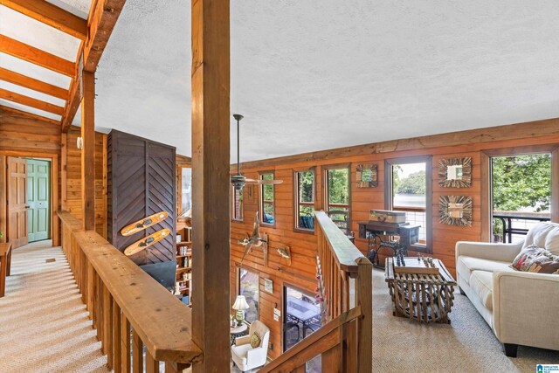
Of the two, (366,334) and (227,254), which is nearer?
(227,254)

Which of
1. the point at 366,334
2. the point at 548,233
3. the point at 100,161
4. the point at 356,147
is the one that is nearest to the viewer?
the point at 366,334

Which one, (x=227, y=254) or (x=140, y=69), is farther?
(x=140, y=69)

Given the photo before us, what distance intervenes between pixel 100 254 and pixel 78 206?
5.38m

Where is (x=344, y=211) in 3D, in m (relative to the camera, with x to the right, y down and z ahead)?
(1.31, 0.51, 5.68)

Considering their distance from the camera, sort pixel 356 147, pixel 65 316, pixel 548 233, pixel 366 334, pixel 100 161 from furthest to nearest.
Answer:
pixel 100 161
pixel 356 147
pixel 548 233
pixel 65 316
pixel 366 334

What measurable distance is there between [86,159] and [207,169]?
2830mm

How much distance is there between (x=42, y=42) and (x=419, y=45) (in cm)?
373

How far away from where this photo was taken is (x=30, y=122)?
18.9 ft

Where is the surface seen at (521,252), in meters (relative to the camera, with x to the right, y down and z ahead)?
(2.42, 0.66, 2.83)

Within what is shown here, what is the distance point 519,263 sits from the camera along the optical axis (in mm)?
2664

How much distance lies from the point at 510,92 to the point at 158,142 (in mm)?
6235

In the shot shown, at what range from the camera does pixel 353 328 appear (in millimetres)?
1325

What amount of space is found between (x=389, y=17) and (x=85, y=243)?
2826 mm

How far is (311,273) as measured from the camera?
6211 millimetres

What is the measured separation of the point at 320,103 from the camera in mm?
3537

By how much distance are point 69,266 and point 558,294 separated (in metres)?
5.20

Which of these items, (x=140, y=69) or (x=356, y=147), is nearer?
(x=140, y=69)

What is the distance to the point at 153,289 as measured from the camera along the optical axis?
124 centimetres

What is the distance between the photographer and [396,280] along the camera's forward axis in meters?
2.68

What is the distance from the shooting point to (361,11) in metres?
1.85

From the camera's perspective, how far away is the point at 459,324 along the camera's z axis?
2600mm

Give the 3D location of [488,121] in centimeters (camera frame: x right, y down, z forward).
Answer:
(268, -83, 362)
